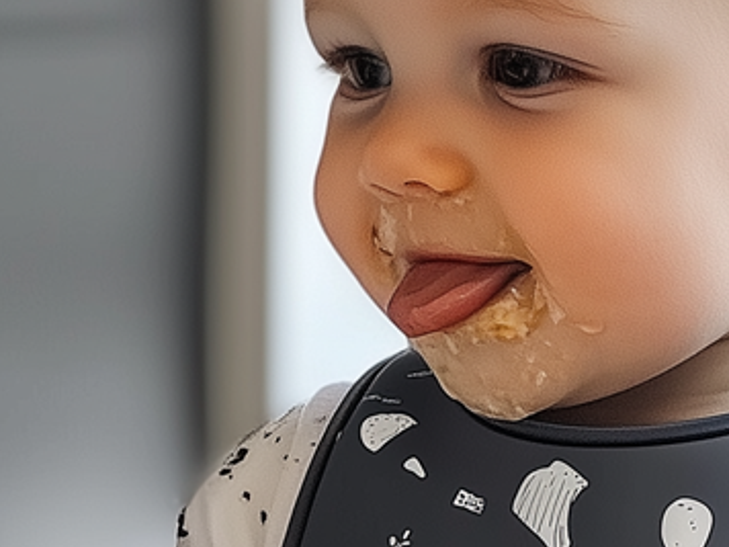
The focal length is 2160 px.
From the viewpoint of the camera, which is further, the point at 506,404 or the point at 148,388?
the point at 148,388

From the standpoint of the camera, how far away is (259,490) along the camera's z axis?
0.90m

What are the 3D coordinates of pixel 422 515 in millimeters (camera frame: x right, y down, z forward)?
(23, 94, 846)

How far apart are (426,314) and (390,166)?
56 millimetres

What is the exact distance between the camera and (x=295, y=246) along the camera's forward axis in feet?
8.81

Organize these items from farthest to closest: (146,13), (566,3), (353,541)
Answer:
(146,13) → (353,541) → (566,3)

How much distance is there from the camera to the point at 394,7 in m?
0.74

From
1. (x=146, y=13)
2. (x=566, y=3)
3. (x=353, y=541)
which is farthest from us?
(x=146, y=13)

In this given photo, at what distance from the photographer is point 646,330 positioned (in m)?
0.75

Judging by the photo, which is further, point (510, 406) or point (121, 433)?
point (121, 433)

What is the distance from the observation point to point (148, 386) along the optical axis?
8.75 feet

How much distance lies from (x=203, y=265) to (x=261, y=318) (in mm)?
102

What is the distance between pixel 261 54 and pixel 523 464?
184 cm

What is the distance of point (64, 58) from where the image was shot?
248 cm

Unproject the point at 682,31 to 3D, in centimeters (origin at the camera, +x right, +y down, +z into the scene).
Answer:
(11, -8, 73)

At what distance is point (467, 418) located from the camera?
860 mm

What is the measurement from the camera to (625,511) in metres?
0.81

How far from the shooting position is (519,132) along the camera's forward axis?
0.74m

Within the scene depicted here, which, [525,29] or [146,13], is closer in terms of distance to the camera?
[525,29]

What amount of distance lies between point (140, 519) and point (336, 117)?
195 cm

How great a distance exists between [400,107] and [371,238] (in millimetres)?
52

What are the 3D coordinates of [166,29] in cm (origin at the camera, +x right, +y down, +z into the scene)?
(-24, -29, 260)

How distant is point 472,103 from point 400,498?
184 millimetres
